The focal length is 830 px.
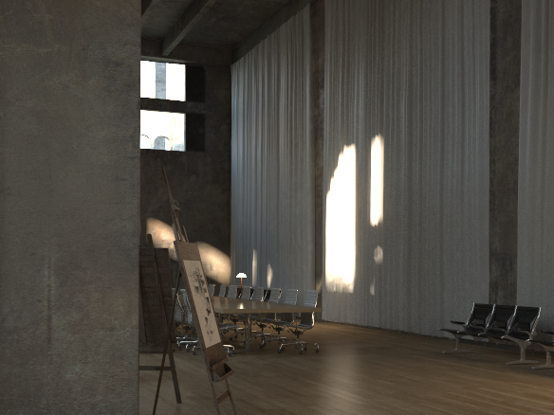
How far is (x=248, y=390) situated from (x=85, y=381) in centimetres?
355

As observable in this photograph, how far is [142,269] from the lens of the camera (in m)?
8.11

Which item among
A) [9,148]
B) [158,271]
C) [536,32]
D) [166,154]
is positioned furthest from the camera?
[166,154]

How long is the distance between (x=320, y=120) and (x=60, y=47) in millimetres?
17063

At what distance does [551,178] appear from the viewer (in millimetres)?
12889

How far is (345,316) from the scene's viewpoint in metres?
20.3

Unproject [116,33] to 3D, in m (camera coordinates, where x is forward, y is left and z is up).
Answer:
(6.08, 1.11, 1.20)

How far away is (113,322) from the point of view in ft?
19.4

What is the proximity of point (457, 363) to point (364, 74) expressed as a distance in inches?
373

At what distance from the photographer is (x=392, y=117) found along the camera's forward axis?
18271mm

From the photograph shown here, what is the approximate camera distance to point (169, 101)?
3042cm

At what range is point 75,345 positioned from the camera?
19.1 ft

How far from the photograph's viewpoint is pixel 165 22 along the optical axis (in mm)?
27990

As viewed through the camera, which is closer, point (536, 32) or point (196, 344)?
point (536, 32)

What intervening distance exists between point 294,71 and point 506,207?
11.2 meters

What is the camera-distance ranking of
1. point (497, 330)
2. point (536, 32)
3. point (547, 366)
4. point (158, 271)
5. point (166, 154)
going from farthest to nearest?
point (166, 154) → point (536, 32) → point (497, 330) → point (547, 366) → point (158, 271)

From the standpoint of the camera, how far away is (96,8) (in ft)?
19.8

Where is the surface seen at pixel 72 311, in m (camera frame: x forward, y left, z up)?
(5.84, 1.39, -0.72)

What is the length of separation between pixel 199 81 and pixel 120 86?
25100 mm

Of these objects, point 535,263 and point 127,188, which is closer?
point 127,188

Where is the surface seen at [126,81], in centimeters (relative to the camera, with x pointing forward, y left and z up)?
(608, 104, 88)

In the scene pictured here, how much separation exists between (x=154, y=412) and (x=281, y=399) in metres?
2.43

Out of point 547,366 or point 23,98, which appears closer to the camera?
point 23,98
